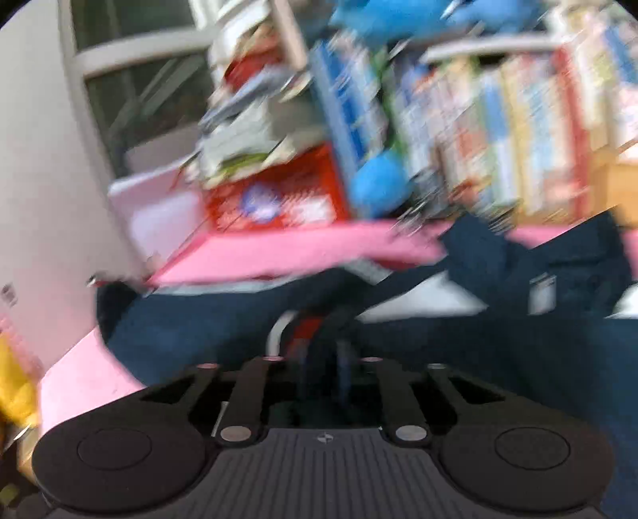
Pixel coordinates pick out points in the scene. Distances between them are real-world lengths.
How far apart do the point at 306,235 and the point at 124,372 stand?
1.112ft

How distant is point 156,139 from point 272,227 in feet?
1.16

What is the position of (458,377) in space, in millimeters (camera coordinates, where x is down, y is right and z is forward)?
(30, 40, 80)

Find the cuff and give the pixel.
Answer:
(295,331)

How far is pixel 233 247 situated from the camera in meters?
0.55

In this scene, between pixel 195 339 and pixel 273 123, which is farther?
pixel 273 123

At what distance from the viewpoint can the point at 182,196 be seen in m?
0.60

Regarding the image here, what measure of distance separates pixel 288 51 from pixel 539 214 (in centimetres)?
43.0

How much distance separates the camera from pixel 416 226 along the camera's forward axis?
0.35m

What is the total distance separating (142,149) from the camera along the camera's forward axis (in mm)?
526

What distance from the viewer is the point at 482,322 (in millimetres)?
188

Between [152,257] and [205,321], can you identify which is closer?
[205,321]

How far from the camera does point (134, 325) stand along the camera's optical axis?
15.20 inches

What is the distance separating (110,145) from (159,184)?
0.493 ft

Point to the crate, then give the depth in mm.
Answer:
[274,195], 508 mm

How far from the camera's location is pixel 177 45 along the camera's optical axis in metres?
0.51

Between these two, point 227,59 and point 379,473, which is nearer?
point 379,473

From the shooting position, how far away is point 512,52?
23.6 cm

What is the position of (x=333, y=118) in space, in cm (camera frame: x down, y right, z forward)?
(-22.3, 1.3, 38.5)

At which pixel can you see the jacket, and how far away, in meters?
(558, 271), 0.210 meters
